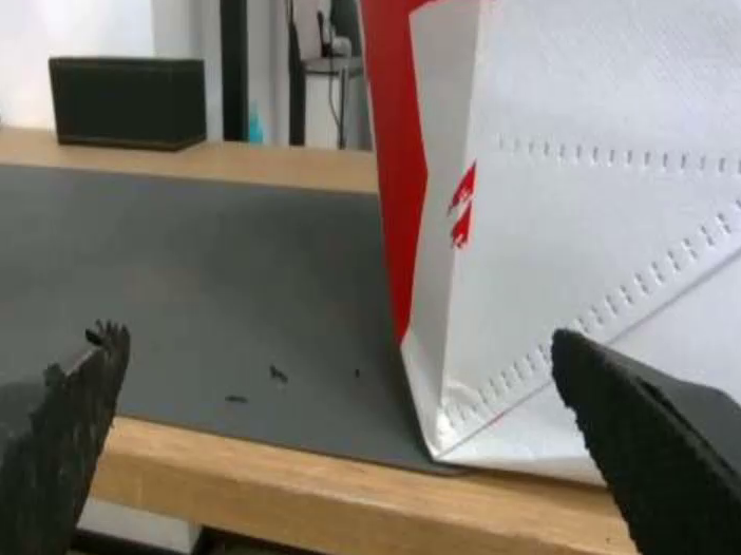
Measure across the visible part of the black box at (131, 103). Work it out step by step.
Real size ≈ 22.6 cm
Edges: (53, 102), (204, 105)
Size in the image = √((204 − 53)² + (105 − 102)²) = 151 px
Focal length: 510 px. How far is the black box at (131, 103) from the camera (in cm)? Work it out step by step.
Depth = focal length × real size / size in the image = 510 × 22.6 / 151 = 76.3 cm
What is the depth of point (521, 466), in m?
0.217
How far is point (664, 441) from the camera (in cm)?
9.1
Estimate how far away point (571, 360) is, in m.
0.120
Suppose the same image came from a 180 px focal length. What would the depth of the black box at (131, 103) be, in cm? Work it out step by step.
Depth = focal length × real size / size in the image = 180 × 22.6 / 151 = 26.9 cm
